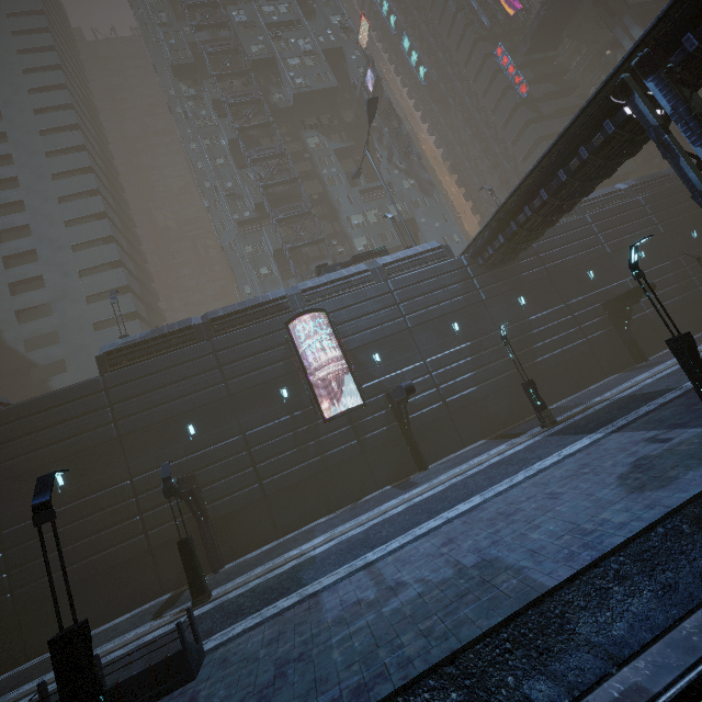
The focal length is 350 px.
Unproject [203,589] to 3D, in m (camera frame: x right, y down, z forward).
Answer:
(-5.71, 9.24, 13.59)

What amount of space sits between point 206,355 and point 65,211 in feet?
98.9

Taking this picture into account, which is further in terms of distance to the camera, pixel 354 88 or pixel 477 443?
pixel 354 88

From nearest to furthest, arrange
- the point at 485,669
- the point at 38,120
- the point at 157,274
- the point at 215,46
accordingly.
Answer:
the point at 485,669, the point at 38,120, the point at 215,46, the point at 157,274

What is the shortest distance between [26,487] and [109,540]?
16.5ft

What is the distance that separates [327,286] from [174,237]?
207 feet

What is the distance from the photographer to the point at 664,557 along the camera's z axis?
6391 mm

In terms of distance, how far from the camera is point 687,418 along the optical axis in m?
11.2

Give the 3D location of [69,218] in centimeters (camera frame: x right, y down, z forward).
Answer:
(-2916, -1370, 3638)

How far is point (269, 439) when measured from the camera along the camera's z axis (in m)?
20.0

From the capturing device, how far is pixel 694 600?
5.77 m

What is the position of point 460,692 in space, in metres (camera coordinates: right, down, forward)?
(1.67, 5.24, 5.38)

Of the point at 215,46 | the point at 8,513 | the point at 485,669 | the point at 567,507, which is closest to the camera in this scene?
the point at 485,669

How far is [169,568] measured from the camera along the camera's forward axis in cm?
1780

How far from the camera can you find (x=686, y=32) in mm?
11578

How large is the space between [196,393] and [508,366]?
1969 cm

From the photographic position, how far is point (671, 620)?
5.61 meters

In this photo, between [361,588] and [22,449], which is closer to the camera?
[361,588]

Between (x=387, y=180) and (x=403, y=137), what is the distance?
743 cm

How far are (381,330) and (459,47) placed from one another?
56.0 meters

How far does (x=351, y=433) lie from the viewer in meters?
20.8

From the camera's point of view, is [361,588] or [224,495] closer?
[361,588]

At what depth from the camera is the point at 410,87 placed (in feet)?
205
